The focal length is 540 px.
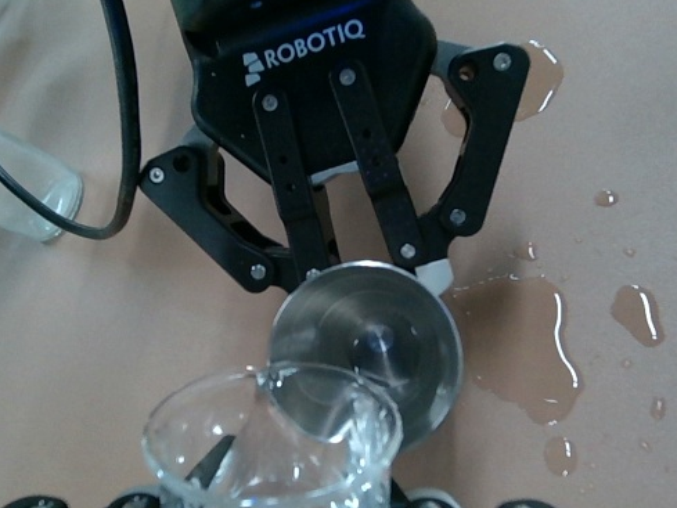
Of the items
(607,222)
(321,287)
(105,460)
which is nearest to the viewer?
(321,287)

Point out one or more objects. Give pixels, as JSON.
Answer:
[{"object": "clear glass", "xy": [272, 485]}]

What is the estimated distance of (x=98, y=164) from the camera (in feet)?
1.524

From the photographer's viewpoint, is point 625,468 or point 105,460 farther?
point 105,460

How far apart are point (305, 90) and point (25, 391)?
1.194 ft

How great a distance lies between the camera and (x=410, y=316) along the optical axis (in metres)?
0.147

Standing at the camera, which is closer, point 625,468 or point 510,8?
point 625,468

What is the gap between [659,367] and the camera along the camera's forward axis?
8.36 inches

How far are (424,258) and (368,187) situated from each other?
0.028 m

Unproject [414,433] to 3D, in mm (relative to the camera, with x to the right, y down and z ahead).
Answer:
(21, 51, 150)

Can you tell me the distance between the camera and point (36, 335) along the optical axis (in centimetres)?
41.9

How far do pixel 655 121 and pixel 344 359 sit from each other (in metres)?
0.195

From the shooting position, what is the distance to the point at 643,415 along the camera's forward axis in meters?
0.209

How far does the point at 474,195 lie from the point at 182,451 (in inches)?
4.28

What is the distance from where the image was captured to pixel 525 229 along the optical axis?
260 millimetres

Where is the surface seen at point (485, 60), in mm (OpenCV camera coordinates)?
(44, -58, 161)

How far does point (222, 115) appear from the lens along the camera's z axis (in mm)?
169

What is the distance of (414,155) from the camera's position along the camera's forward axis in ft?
1.009
